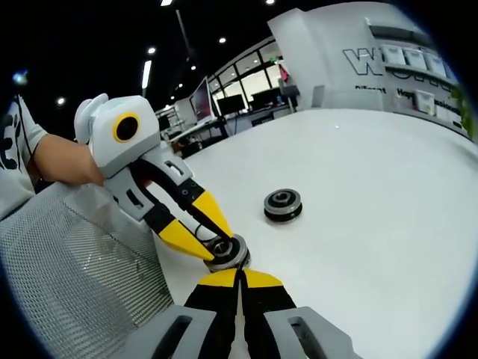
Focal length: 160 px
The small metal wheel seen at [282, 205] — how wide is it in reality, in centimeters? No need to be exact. 4
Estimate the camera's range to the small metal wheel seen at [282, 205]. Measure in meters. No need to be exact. 0.16
